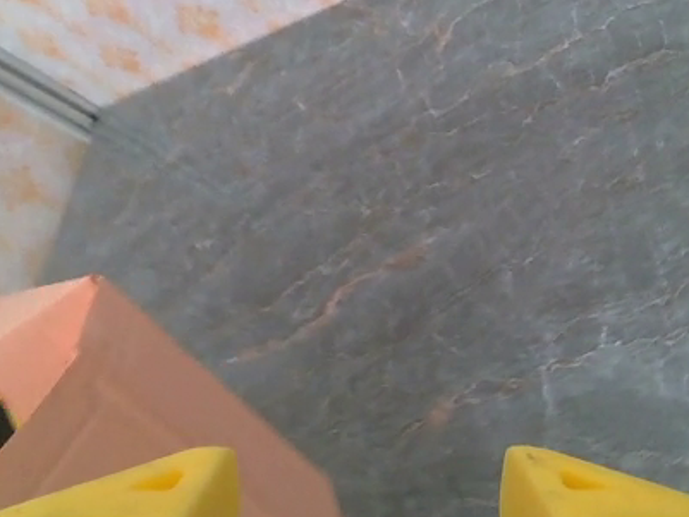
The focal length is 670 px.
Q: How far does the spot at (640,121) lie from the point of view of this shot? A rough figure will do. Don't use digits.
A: thirty-four centimetres
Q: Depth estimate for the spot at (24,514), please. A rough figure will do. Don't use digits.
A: seven centimetres
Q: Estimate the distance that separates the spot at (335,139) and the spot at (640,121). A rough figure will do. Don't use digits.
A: twenty-three centimetres
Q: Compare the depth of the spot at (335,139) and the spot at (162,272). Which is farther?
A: the spot at (162,272)
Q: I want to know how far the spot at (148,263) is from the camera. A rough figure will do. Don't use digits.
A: sixty-one centimetres
